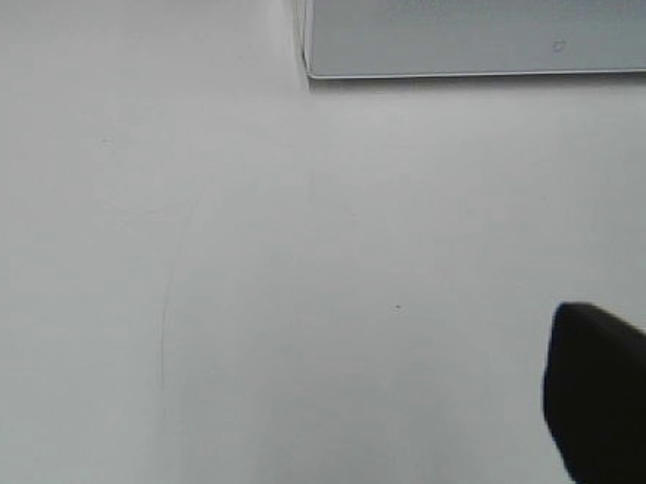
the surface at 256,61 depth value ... 554 mm.
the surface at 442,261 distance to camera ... 444 mm.
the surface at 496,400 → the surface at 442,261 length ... 91 mm.
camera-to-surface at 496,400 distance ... 391 mm.
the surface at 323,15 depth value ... 478 mm.
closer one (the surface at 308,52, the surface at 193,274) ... The surface at 193,274.
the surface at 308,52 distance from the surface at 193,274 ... 184 mm.
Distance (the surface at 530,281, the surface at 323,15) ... 215 mm.
